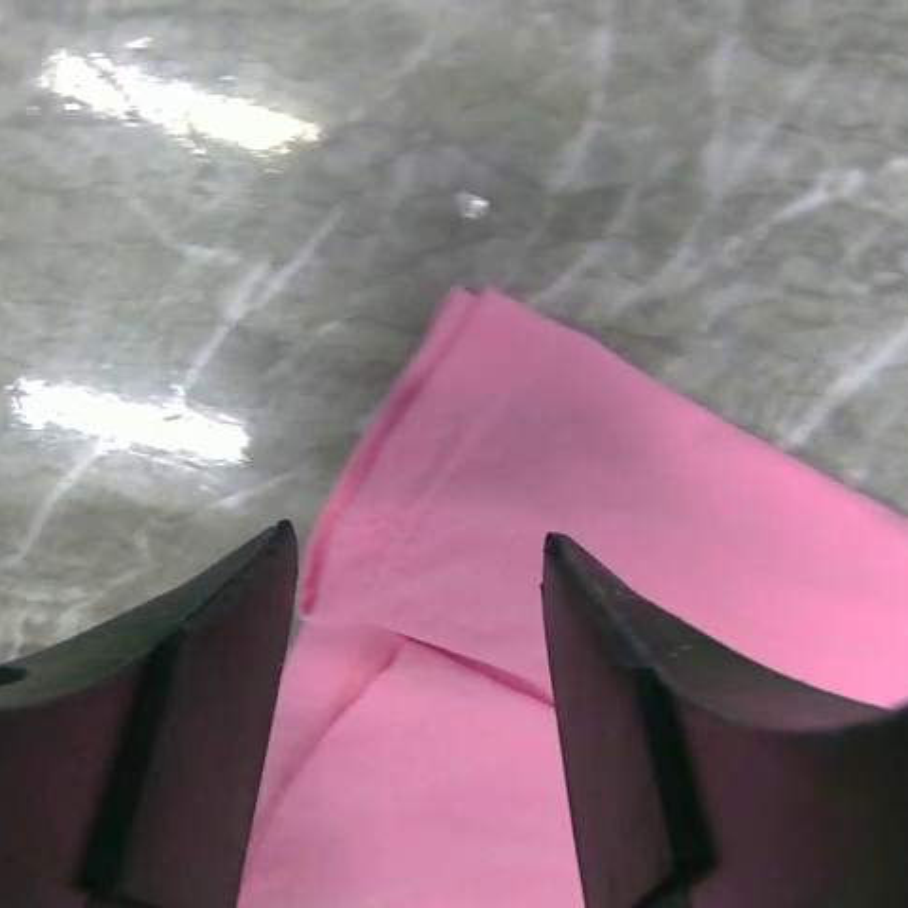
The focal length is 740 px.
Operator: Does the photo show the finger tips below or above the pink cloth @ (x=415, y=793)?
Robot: The finger tips appear above the pink cloth @ (x=415, y=793) in the photo.
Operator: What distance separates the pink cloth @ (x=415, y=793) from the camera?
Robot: 251 mm or so.
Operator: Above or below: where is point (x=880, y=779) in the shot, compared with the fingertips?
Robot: Point (x=880, y=779) appears below the fingertips in the shot.
